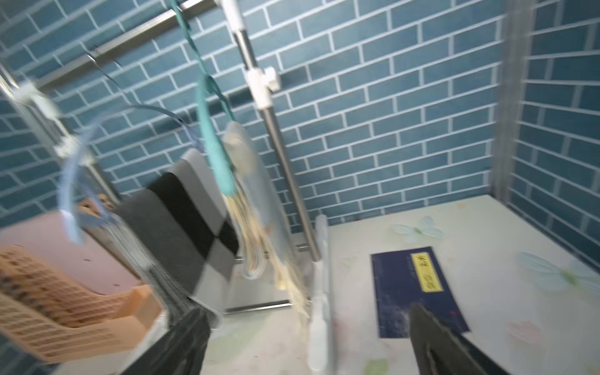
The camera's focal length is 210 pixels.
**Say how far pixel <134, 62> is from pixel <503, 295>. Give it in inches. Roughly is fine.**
37

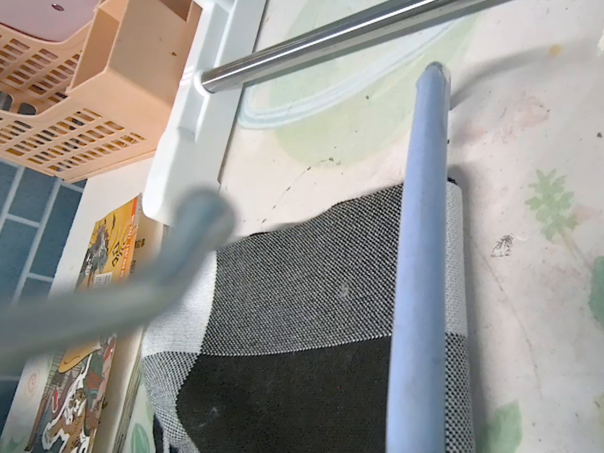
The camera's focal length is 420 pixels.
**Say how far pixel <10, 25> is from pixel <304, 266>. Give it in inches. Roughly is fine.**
16

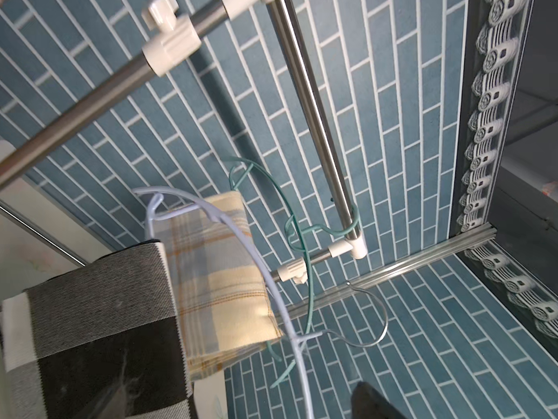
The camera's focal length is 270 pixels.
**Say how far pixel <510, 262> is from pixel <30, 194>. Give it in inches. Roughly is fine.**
47

